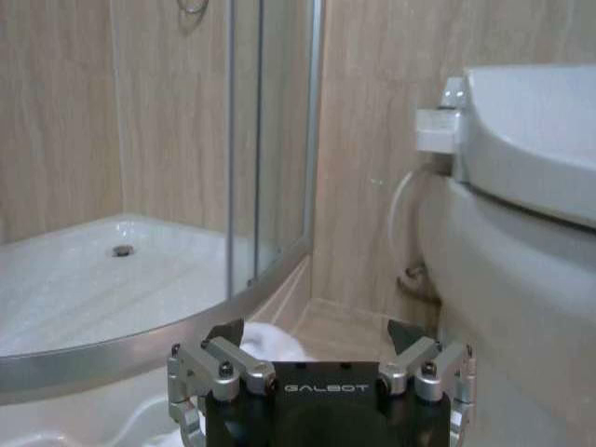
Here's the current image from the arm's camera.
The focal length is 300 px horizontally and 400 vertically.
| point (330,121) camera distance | 1002 mm |
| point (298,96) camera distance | 941 mm |
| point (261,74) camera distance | 646 mm |
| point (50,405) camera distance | 489 mm |
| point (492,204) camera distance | 411 mm |
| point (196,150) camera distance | 1168 mm |
